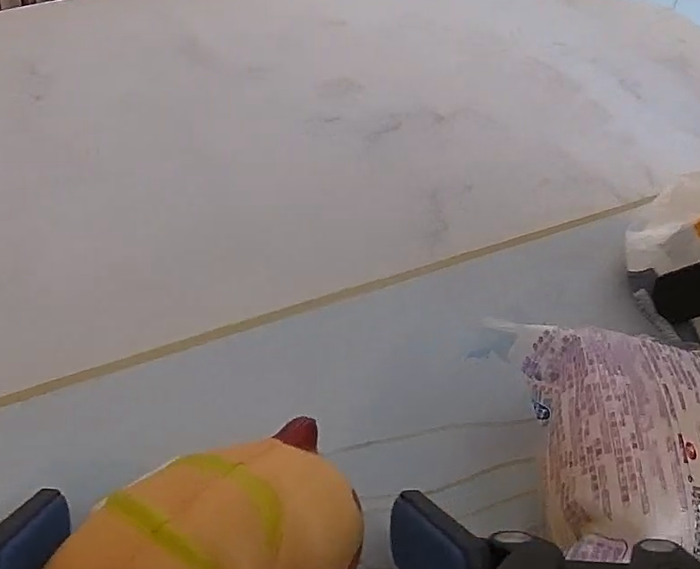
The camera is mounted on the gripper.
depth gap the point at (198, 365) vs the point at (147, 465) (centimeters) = 2.7
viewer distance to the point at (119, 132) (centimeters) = 27.2
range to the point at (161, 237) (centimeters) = 22.8
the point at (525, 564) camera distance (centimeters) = 8.9
